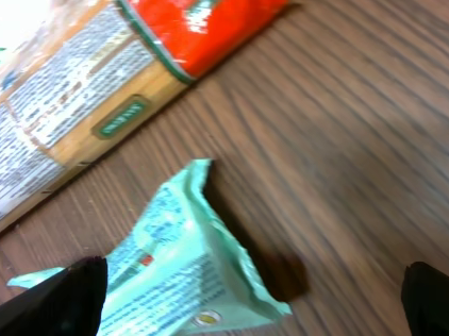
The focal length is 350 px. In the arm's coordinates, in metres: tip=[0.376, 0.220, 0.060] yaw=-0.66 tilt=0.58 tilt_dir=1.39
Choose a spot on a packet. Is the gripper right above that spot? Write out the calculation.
Packet: at (186, 289)
Spot straight below the gripper: (297, 238)
Offset right in the picture ~ -0.039 m
Offset up in the picture ~ -0.017 m
Picture right, in the arm's axes = (cos(yaw), sin(yaw)) = (cos(-0.66), sin(-0.66)) = (0.790, -0.613)
Picture up, in the arm's axes = (-sin(yaw), cos(yaw)) = (0.613, 0.790)
Move = offset right * picture right + offset up * picture up = -0.039 * (0.790, -0.613) + (-0.017) * (0.613, 0.790) = (-0.041, 0.010) m
New position = tip + move = (0.376, 0.220) + (-0.041, 0.010) = (0.335, 0.230) m
Distance to move = sqrt((-0.041)**2 + 0.010**2) = 0.042 m
Lined up (within 0.02 m)? 0.042 >= 0.02, so no
